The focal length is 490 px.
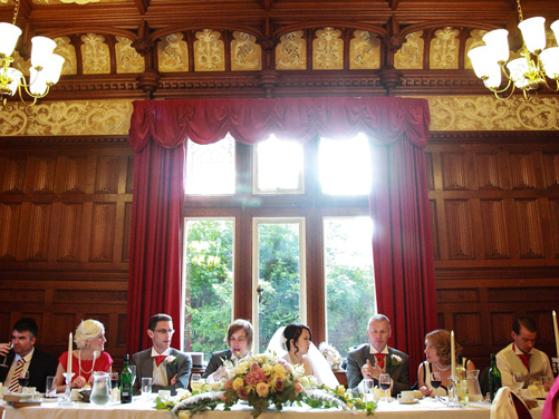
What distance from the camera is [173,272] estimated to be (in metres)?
5.72

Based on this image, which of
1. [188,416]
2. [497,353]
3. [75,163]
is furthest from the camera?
[75,163]

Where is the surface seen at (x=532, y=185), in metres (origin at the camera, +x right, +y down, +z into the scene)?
(3.15, -0.30, 6.20)

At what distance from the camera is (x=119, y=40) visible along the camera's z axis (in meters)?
6.31

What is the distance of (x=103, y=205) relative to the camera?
241 inches

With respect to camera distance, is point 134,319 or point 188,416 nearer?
point 188,416

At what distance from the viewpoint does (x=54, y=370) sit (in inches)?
189

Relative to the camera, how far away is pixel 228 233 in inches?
245

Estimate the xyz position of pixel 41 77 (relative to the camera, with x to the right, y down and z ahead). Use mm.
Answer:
(-2167, -1205, 4407)

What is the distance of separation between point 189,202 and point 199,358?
1.92 metres

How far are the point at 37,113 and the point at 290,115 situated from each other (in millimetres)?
3324

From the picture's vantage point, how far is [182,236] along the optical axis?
6166 mm

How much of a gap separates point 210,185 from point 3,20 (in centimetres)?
328

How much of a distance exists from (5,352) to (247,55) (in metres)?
4.42

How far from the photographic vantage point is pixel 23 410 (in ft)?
11.0

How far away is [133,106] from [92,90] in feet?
2.30

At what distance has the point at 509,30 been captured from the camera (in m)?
6.07

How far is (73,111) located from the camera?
20.8 ft

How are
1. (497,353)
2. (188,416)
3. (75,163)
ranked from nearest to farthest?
(188,416) < (497,353) < (75,163)

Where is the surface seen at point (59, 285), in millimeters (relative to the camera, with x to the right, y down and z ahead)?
(-2674, 929, 5894)

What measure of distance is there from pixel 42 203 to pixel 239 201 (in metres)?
2.49

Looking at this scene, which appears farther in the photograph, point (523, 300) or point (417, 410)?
point (523, 300)
